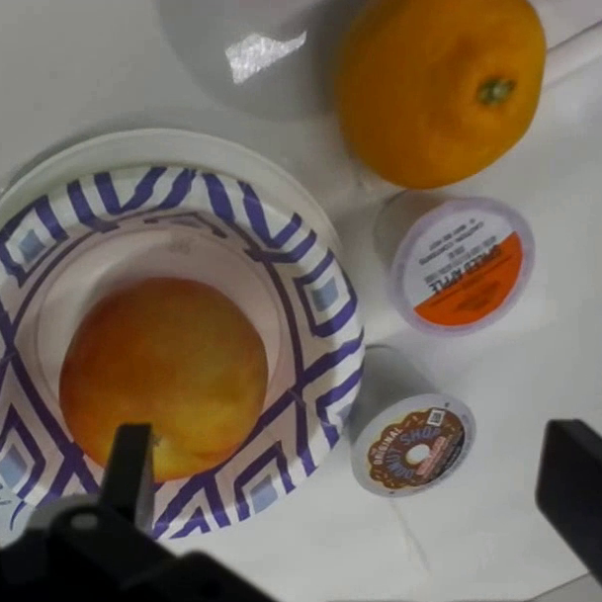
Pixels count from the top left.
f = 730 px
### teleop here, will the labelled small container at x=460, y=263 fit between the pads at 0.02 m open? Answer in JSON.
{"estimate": false}

